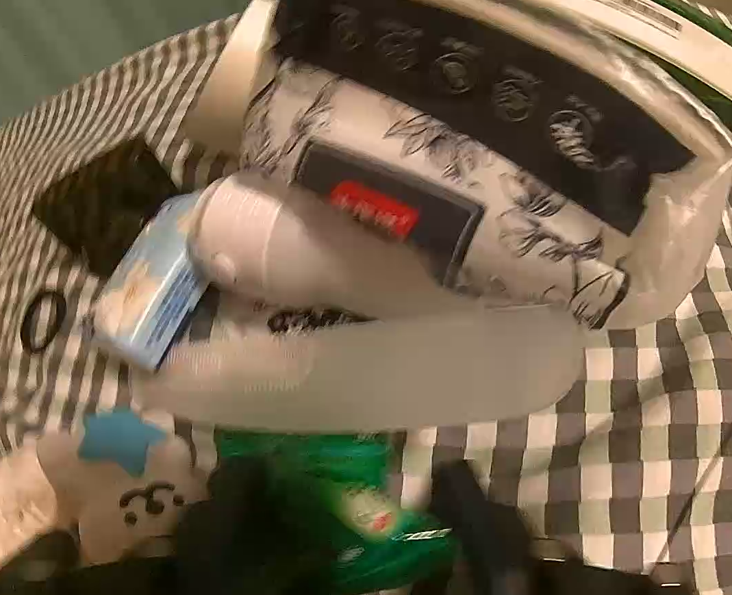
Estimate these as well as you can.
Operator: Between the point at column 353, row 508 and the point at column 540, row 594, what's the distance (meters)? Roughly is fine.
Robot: 0.05
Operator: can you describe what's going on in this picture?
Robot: it's a blurry close view of assorted items on a checked cloth, with dark gripper parts at the bottom edge. there's a big floral-patterned package with a black band, pale bottle-like shapes, a blue and white packet and something shiny and green. a pale plush-looking thing with a smiling face sits at the lower left.
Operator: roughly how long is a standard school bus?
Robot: a full-size school bus is usually around 35 to 45 feet long.
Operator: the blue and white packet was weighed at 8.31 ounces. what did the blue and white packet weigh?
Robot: it weighed 8.31 ounces.
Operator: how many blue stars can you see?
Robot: just one
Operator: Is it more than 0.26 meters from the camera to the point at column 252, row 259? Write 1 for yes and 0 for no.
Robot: 0
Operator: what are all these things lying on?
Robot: they're on a checked cloth in dark, white and pale green.
